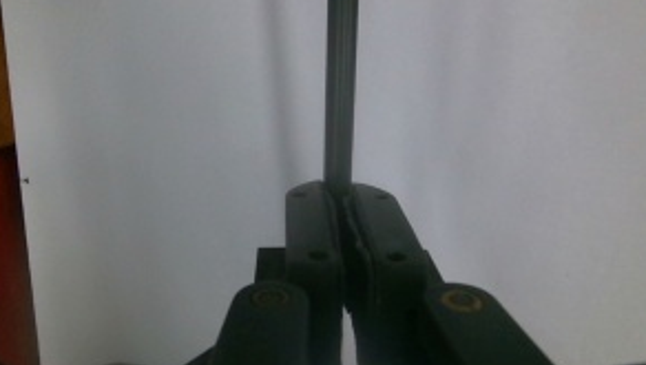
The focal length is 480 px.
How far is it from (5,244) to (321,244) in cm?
19.0

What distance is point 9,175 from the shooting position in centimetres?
20.8

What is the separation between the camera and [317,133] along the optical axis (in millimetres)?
159

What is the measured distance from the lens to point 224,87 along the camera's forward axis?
0.519 feet

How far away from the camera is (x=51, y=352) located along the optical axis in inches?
6.22

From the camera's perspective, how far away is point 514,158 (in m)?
0.160

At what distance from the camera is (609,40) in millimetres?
159

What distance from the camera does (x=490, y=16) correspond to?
0.159m

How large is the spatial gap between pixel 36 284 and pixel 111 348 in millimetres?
34

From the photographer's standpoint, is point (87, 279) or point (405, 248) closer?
point (405, 248)

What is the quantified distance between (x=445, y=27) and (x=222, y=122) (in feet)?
0.259

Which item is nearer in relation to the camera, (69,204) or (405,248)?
(405,248)

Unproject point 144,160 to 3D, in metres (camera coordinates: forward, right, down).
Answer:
(0.158, -0.060, -0.007)

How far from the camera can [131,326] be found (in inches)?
6.24

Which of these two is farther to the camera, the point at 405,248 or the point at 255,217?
the point at 255,217

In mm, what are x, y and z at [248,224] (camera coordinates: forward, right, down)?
(159, -25, 14)

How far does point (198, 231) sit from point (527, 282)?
11.0cm

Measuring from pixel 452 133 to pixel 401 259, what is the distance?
0.093 m

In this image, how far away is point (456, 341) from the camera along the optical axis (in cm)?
6.1

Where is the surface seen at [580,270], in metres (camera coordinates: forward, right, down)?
(0.161, 0.084, 0.029)

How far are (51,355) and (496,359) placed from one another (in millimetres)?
156
